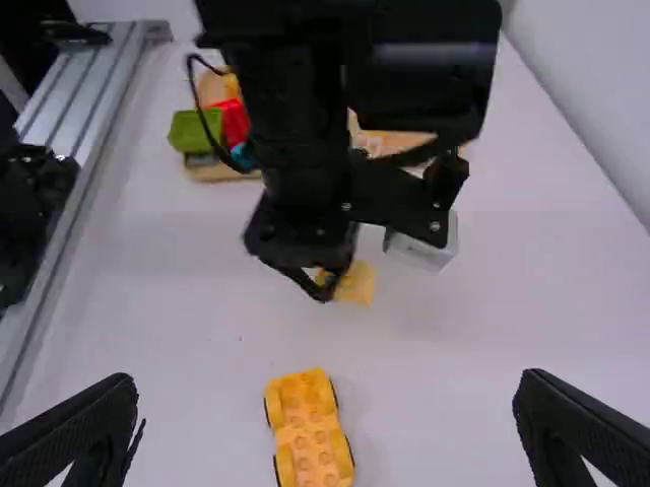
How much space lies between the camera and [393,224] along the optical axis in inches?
9.85

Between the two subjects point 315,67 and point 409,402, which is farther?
point 409,402

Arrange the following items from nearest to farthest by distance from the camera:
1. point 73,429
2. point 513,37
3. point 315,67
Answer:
point 73,429
point 315,67
point 513,37

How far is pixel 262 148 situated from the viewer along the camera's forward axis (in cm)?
21.8

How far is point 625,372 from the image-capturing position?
0.36m

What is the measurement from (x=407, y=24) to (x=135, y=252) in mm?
397

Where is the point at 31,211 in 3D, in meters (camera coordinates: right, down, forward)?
(-0.302, -0.038, 0.405)

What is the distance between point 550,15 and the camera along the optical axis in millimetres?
645

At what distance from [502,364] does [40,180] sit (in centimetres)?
52.6

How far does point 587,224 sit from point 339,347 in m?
0.33

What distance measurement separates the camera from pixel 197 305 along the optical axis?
0.41m

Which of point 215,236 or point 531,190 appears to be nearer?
point 215,236

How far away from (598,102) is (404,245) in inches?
19.26

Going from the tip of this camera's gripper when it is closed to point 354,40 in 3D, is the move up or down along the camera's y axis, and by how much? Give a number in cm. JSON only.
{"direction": "up", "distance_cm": 12.2}

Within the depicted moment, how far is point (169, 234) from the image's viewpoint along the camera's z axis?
1.533 feet

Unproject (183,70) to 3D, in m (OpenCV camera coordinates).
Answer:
(-0.248, -0.309, 0.686)

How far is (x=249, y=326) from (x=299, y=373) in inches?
3.10

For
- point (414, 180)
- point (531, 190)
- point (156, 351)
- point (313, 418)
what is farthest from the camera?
point (531, 190)

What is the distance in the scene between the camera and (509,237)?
45.8 centimetres

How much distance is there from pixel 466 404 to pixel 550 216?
0.864 feet

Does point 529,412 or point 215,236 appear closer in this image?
point 529,412

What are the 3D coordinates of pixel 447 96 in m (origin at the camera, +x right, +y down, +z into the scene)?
(0.052, -0.065, 0.170)

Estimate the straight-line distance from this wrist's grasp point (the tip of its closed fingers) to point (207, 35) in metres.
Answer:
0.15

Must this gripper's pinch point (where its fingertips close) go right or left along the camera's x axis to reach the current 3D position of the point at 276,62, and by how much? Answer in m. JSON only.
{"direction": "left", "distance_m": 0.023}

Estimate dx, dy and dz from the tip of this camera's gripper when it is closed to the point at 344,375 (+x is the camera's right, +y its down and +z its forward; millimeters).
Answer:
(16, 83, 271)

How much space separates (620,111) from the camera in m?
0.52

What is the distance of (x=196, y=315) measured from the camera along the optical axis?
40.5 cm
